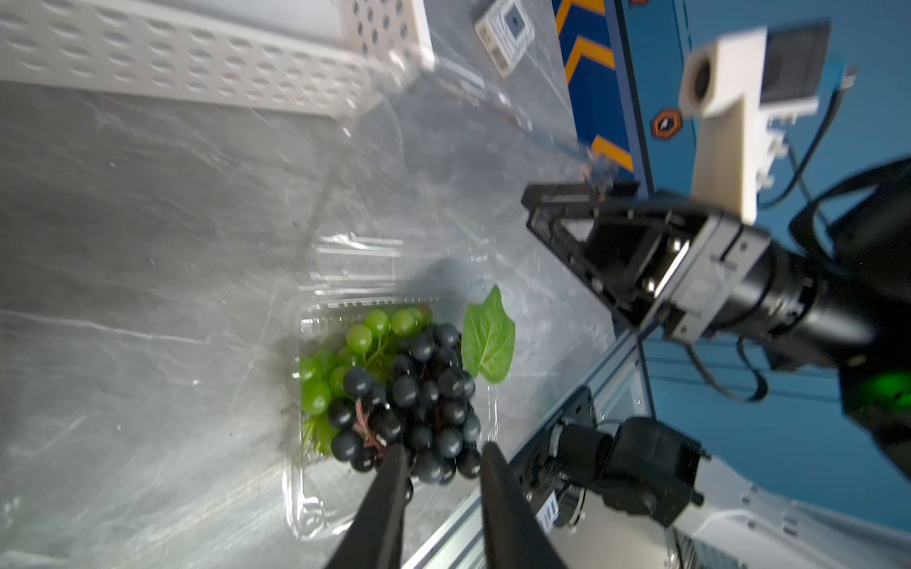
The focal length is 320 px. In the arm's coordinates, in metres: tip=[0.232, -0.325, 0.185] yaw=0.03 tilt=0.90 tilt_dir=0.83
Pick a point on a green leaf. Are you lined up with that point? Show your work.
Green leaf: at (488, 328)
Where the gripper would land if lowered straight down: (296, 390)
Error right in the picture ≈ 0.137 m
Error up in the picture ≈ 0.035 m
Picture right, in the arm's axes = (cos(yaw), sin(yaw)) = (cos(0.03), sin(0.03)) = (1.000, 0.030)
Picture up, in the arm's axes = (-sin(yaw), cos(yaw)) = (-0.030, 1.000)
Move = error right · picture right + error up · picture up = 0.137 · (1.000, 0.030) + 0.035 · (-0.030, 1.000) = (0.136, 0.039) m
Goal = tip + move = (0.232, -0.325) + (0.136, 0.039) = (0.368, -0.286) m
Distance to move = √(0.136² + 0.039²) = 0.141 m
Lined up (within 0.02 m)? 0.141 ≥ 0.02, so no
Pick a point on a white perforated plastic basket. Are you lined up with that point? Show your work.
White perforated plastic basket: at (115, 46)
Where the gripper would land if lowered straight down: (296, 390)
Error right in the picture ≈ -0.092 m
Error up in the picture ≈ 0.152 m
Picture right, in the arm's axes = (cos(yaw), sin(yaw)) = (cos(0.03), sin(0.03)) = (1.000, 0.030)
Picture up, in the arm's axes = (-sin(yaw), cos(yaw)) = (-0.030, 1.000)
Move = error right · picture right + error up · picture up = -0.092 · (1.000, 0.030) + 0.152 · (-0.030, 1.000) = (-0.097, 0.149) m
Goal = tip + move = (0.232, -0.325) + (-0.097, 0.149) = (0.135, -0.176) m
Distance to move = √((-0.097)² + 0.149²) = 0.178 m
Lined up (within 0.02 m)? 0.178 ≥ 0.02, so no
